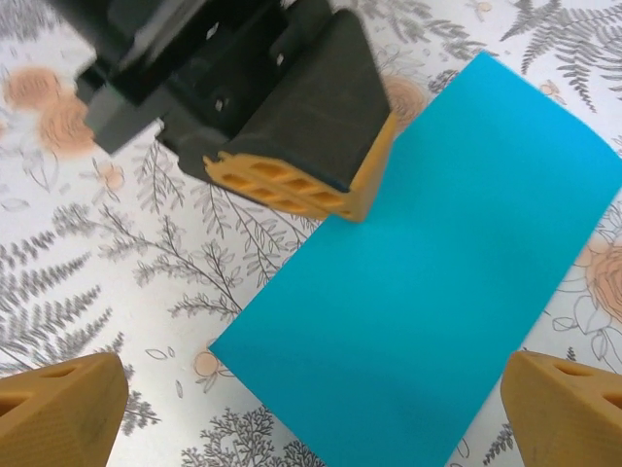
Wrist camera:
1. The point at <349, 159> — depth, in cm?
11.4cm
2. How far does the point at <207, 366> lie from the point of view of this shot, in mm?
160mm
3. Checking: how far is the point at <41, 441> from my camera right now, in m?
0.067m
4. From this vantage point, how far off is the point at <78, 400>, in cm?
7.7cm
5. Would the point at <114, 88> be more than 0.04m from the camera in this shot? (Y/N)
Y
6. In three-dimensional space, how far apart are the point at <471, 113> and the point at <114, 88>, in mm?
171mm
